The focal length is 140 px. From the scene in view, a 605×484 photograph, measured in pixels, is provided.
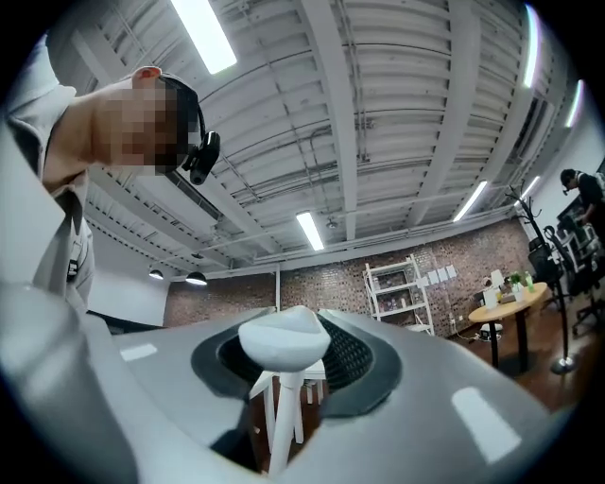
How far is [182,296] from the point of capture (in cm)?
466.2

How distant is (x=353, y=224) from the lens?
8.602 feet

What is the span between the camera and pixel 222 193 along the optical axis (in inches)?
80.50

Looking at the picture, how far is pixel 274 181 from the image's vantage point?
2111 mm

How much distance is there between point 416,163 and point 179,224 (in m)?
4.889

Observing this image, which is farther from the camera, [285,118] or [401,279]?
[401,279]

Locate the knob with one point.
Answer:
[285, 339]

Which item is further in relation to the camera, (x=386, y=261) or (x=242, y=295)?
(x=242, y=295)

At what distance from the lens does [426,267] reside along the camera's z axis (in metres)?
2.712

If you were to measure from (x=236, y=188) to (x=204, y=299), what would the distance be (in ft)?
14.087

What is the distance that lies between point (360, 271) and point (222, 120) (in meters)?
3.815

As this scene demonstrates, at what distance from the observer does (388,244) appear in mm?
3269

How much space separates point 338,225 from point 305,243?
1.117 metres

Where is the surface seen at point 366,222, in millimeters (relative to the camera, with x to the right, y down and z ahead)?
(1598, -378, 3166)

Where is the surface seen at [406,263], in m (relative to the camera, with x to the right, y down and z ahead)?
(2.110, 0.484, 2.398)

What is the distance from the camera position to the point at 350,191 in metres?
1.890

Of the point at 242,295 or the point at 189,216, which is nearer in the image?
the point at 189,216

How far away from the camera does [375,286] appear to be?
2.462 m
